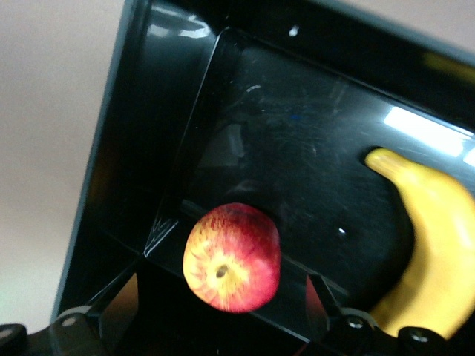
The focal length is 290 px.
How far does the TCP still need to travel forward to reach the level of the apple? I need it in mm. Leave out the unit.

21

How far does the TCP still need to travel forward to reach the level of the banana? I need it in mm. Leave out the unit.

24

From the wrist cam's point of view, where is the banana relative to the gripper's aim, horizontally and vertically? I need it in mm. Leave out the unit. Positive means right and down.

(+139, +17)

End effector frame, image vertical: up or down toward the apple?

up

